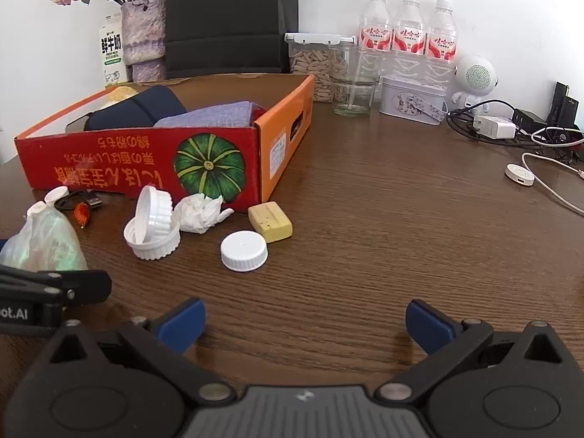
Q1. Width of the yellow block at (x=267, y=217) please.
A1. 24 mm.

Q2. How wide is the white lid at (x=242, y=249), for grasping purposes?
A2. 29 mm.

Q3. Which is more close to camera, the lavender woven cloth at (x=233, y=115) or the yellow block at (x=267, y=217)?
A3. The yellow block.

